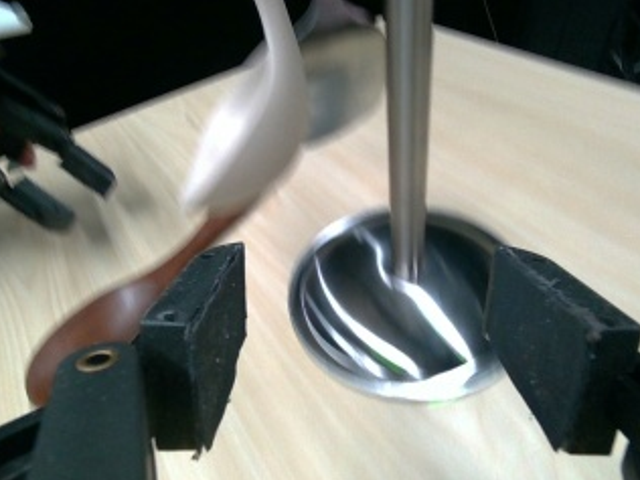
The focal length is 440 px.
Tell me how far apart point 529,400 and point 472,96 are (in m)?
0.415

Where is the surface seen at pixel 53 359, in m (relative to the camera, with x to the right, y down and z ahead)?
(-0.155, 0.070, 0.256)

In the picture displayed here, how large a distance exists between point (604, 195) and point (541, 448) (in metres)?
0.202

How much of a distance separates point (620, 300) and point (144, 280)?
291mm

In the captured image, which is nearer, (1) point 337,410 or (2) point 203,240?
(1) point 337,410

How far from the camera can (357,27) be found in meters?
0.214

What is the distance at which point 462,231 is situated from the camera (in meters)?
0.296

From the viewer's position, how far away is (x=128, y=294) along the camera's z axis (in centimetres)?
28.1

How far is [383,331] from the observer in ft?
0.818

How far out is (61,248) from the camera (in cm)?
34.5

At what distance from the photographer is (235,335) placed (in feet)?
0.296

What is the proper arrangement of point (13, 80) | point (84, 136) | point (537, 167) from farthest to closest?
point (84, 136) → point (537, 167) → point (13, 80)

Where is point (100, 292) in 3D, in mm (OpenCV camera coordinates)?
(-152, 37, 306)

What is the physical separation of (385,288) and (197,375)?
0.679 feet

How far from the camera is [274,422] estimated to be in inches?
8.85

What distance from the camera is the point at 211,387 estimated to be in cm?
7.6

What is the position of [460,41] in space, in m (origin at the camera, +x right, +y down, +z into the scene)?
(0.174, -0.245, 0.540)

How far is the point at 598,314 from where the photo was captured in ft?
0.223

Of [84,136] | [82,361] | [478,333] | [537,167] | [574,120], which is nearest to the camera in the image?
[82,361]

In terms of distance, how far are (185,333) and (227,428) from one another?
18.2 centimetres

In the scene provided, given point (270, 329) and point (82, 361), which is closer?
point (82, 361)

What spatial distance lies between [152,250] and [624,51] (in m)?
1.540

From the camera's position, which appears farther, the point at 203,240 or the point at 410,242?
the point at 203,240
